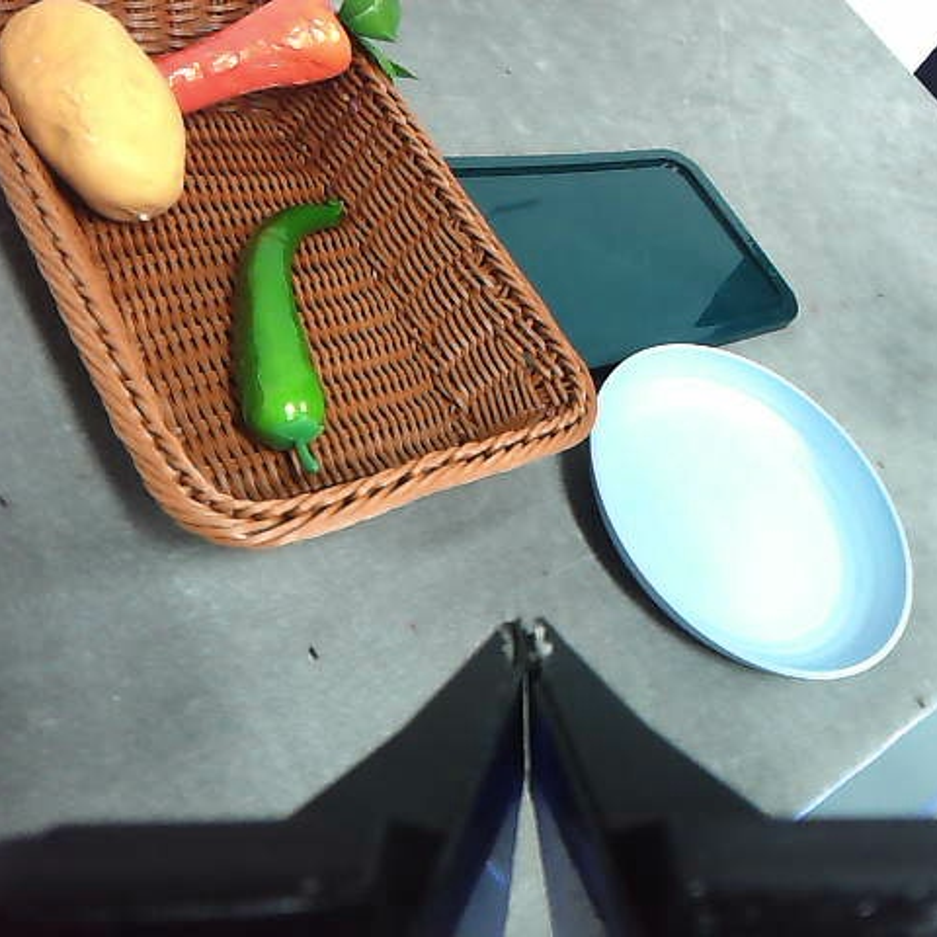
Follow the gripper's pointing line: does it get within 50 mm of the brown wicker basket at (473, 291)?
Yes.
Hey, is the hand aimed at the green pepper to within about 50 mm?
No.
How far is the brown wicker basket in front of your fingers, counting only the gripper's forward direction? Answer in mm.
308
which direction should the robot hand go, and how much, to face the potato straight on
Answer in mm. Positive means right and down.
[-169, -83]
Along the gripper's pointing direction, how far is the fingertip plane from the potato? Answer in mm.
257
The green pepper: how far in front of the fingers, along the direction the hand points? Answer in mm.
239
